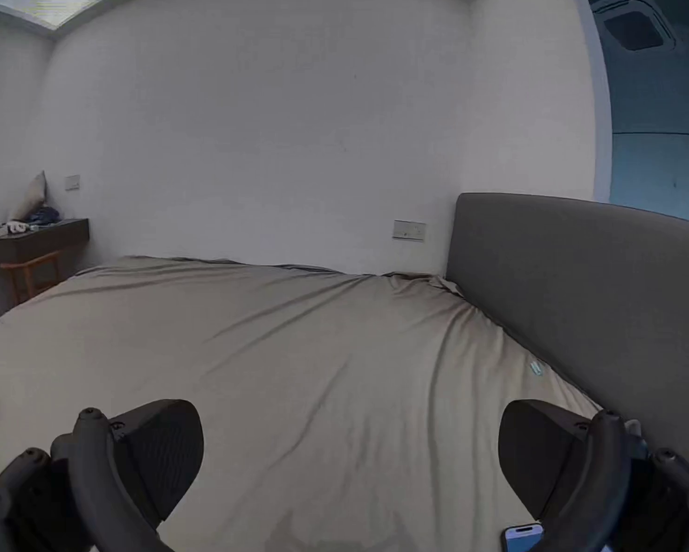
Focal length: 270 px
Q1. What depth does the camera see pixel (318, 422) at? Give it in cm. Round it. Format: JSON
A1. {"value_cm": 44}

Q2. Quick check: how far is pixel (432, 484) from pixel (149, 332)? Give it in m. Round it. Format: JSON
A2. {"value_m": 0.78}

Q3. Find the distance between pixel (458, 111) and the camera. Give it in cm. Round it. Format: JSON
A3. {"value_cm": 119}

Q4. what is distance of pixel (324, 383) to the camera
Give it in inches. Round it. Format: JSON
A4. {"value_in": 22}

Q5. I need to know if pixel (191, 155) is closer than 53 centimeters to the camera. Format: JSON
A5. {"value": false}

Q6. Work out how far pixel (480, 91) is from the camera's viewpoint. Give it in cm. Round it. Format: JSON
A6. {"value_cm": 110}

